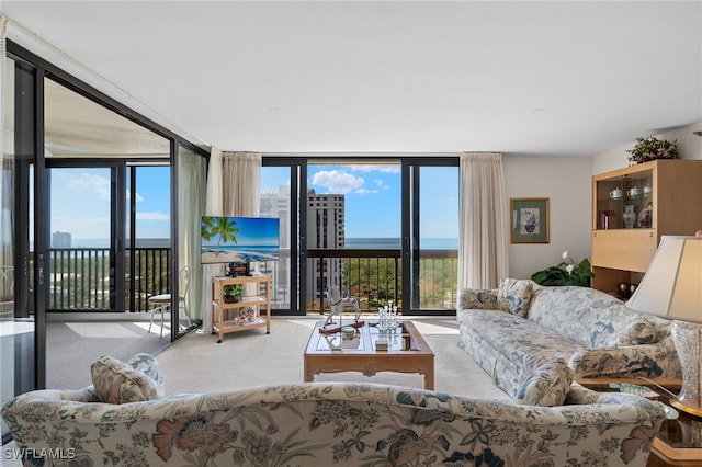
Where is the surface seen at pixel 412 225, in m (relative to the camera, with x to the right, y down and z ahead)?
(0.89, -0.12, 5.41)

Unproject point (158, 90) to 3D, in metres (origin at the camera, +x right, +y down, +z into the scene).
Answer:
(-1.52, -1.13, 2.97)

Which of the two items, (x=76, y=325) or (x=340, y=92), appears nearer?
(x=340, y=92)

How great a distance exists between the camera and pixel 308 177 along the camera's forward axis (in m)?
5.61

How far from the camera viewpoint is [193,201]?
4.84m

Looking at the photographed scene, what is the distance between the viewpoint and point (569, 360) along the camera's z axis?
240 cm

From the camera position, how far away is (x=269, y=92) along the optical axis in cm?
297

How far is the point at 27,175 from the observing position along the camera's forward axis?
2.32m

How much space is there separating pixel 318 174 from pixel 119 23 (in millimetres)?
4112

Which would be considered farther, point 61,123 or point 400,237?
point 400,237

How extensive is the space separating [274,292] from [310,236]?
3.36ft

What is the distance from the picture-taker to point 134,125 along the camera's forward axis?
156 inches

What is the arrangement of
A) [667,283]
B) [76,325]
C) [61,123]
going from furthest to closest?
1. [76,325]
2. [61,123]
3. [667,283]

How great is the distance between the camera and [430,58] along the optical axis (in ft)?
7.81

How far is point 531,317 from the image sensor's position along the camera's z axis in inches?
154

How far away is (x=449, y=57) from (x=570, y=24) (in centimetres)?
66

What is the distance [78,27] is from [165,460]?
225 cm

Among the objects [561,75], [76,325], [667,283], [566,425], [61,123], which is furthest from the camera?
[76,325]

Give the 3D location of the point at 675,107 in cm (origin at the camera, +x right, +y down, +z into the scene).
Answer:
(290, -112, 337)

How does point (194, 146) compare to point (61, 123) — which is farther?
point (194, 146)

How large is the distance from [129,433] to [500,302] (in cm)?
400

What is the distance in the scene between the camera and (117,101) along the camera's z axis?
318 cm

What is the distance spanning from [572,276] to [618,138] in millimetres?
1770
